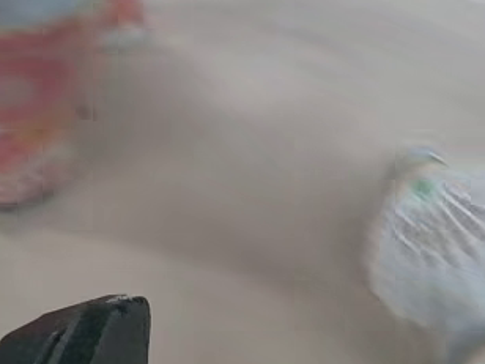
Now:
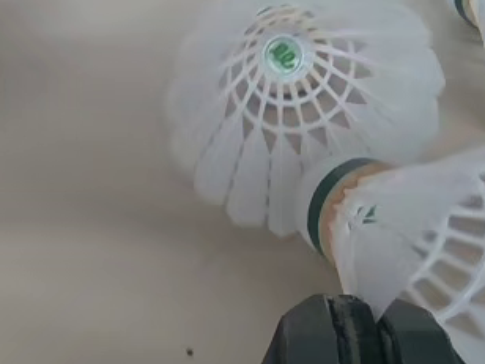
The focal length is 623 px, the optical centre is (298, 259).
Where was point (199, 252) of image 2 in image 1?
[323, 321]
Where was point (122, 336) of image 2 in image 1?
out of view
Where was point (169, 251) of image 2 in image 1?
[301, 313]
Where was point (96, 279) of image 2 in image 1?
[246, 320]
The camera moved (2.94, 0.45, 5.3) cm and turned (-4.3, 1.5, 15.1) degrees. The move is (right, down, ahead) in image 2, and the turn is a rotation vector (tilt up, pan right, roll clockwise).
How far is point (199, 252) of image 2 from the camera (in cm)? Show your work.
Same point in image 1: (323, 321)
Lens distortion: small
Corrected for the turn = (323, 321) rotated by (4.3, -1.5, -15.1) degrees = (316, 268)
Shift in x = 316 - 199 = 117 px
Pixels from centre = 316 - 298 = 18 px
Depth = (focal length * move right - pixels from centre * move ahead) / shift = (623 * 2.94 - 18 * 5.3) / 117 = (1831.62 - 95.4) / 117 = 1736.22 / 117 = 14.8 cm
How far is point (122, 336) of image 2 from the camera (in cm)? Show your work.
Same point in image 1: out of view, so can't triangulate
Depth ≈ 13.3 cm
